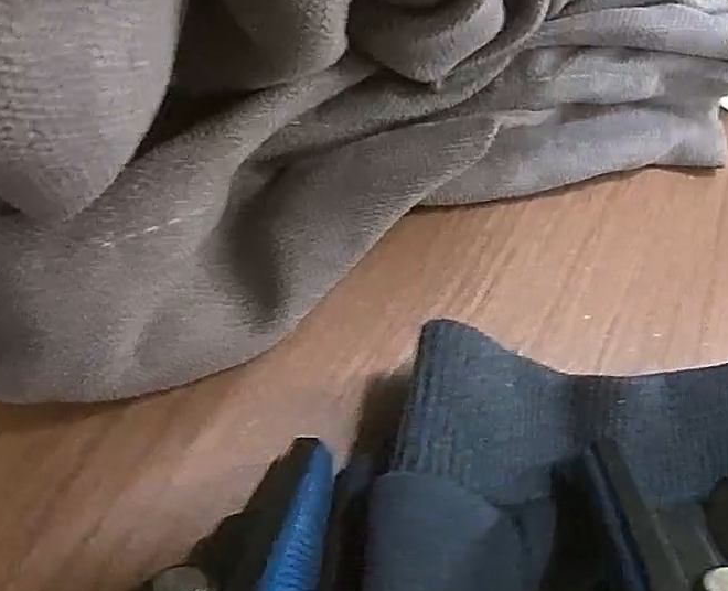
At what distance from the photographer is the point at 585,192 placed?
7.15 inches

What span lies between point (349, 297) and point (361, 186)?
2.6 cm

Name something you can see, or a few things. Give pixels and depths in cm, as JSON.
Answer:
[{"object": "pants", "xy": [517, 530], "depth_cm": 10.9}]

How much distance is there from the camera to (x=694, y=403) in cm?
12.5

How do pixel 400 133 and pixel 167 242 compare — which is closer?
pixel 167 242

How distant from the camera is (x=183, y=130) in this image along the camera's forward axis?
11.9cm

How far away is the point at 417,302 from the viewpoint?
158 millimetres

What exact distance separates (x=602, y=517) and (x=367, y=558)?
0.038 meters

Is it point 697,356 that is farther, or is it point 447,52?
point 697,356

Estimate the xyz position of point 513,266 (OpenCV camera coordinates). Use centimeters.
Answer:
(3.7, -0.7, 16.6)

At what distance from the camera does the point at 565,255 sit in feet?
0.557

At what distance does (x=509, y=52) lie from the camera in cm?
14.6

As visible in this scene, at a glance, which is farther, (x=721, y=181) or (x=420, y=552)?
(x=721, y=181)

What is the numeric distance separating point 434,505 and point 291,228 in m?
0.065

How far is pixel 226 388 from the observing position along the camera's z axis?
14.2 centimetres

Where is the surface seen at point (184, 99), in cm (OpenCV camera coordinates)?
(-3.4, -3.6, 11.9)

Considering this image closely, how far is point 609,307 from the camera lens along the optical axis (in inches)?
6.45

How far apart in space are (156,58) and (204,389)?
0.079 meters
